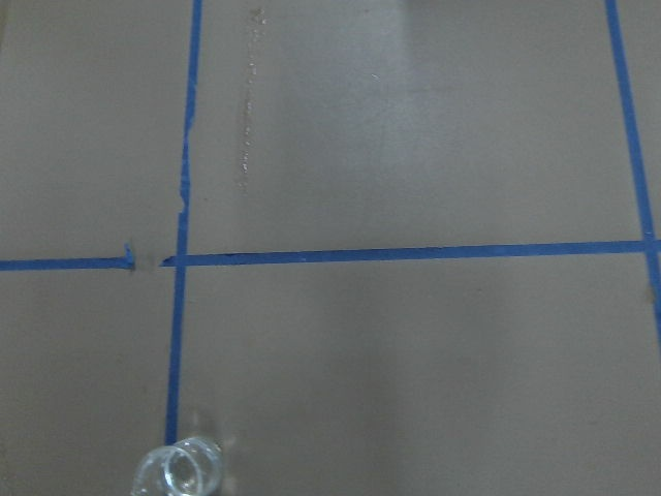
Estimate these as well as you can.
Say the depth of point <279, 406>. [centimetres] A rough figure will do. Around 40 cm.
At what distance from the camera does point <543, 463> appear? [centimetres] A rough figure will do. Around 37 cm.
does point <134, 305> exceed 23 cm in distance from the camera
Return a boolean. True
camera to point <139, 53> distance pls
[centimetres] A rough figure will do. Around 49 cm.
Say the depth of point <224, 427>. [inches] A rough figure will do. Around 16 in.
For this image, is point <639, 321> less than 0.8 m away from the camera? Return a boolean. True
